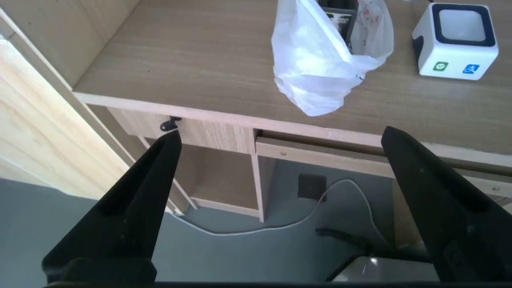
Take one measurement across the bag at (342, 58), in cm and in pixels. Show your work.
Actual size ≈ 16.5 cm
Opposite edges: (274, 58), (386, 58)
Size in the image = 386 − 274 = 112 px
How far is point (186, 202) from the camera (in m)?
1.06
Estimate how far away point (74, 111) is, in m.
0.49
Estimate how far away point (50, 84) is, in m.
0.43
